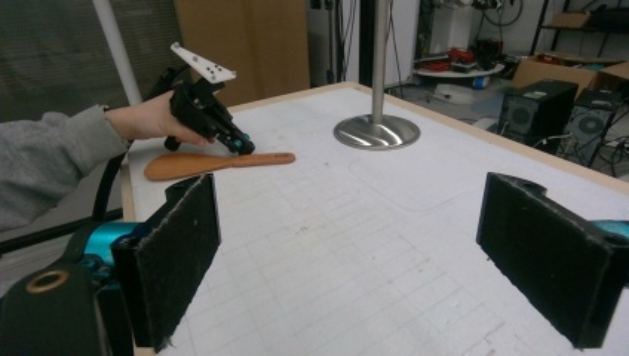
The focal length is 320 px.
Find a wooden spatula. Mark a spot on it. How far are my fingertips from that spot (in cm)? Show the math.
Where the fingertips would meet: at (339, 196), depth ≈ 11.2 cm
Wooden spatula: at (177, 165), depth ≈ 49.1 cm
Forward = object depth - fingertip depth = 49.1 - 11.2 = 37.9 cm
Right of the fingertips ≈ -21.7 cm
Down from the fingertips ≈ -2.5 cm
Total distance = sqrt(forward^2 + right^2 + down^2) = sqrt(37.9^2 + (-21.7)^2 + (-2.5)^2) = 43.7 cm
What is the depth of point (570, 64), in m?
2.524
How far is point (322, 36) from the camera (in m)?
2.434
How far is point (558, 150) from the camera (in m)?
1.513
